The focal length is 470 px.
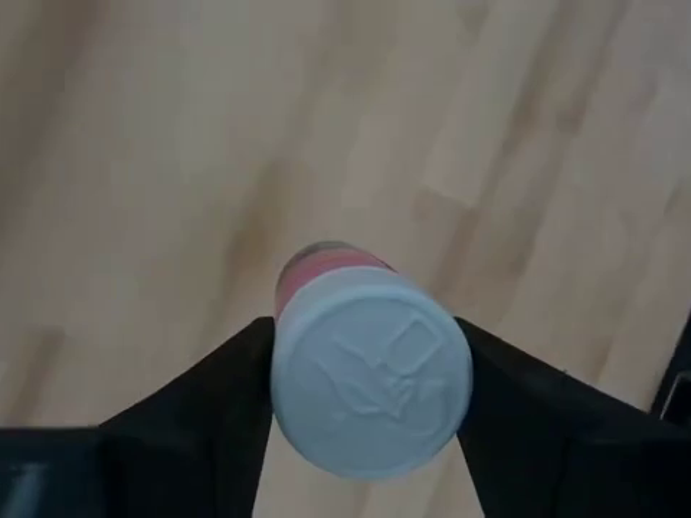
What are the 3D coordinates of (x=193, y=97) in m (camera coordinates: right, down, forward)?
(-0.084, -0.090, 0.255)

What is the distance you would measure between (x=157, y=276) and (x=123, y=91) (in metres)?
0.10

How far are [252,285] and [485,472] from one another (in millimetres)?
205

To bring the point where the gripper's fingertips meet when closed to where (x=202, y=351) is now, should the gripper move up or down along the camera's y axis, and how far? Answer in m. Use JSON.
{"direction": "down", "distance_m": 0.034}

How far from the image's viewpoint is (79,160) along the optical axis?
242 mm

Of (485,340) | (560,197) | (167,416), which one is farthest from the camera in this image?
(560,197)

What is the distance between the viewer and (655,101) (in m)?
0.34

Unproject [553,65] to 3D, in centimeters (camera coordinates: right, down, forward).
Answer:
(13.6, -12.7, 31.2)

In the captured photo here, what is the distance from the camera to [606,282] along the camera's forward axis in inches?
13.33

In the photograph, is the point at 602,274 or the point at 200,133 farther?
the point at 602,274

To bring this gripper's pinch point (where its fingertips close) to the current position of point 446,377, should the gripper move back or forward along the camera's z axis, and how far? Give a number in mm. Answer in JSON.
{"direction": "back", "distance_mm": 22}

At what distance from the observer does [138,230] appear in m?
0.25

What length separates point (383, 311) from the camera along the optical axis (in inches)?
3.33

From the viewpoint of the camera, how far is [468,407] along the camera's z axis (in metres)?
0.09

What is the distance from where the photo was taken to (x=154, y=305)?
0.26 metres

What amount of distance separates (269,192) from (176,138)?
0.194 feet

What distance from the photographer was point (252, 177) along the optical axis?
26.7 cm

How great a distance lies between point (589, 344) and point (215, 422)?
341 millimetres

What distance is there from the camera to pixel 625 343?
348 millimetres

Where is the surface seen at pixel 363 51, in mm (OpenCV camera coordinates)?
(10, -123, 278)

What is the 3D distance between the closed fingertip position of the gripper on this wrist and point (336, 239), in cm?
17.7

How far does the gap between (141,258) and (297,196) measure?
0.10m

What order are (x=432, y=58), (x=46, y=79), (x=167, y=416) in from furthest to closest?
(x=432, y=58) → (x=46, y=79) → (x=167, y=416)

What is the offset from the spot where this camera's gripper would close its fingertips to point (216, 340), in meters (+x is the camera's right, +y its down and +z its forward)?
(-0.080, 0.028, 0.160)

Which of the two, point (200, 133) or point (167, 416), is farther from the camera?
point (200, 133)

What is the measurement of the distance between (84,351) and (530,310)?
28.2 cm

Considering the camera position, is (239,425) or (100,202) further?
(100,202)
